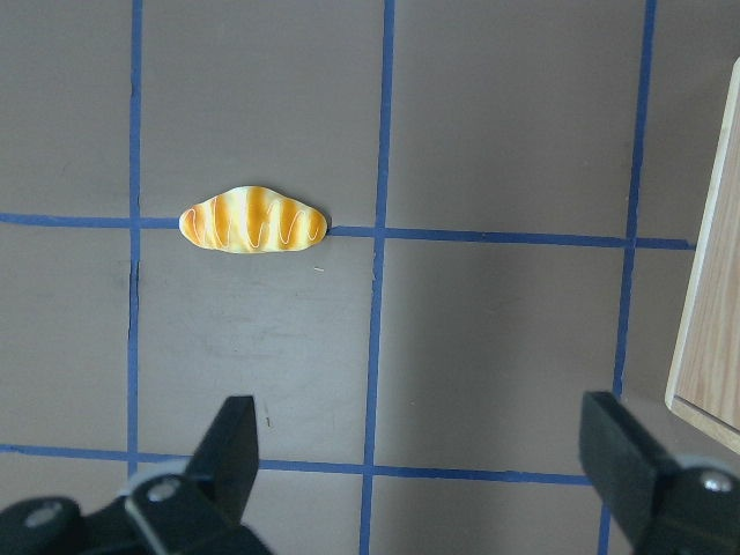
Query: Wider than 1 inch? I mean the toy bread roll. Reply YES or NO.
Result: YES
Query: Guess the length of the toy bread roll. Use inches. A rough figure will do. Number only.
Result: 5
Query: What's the depth to the toy bread roll? Use inches. A rough figure will do. Number only.
Result: 18
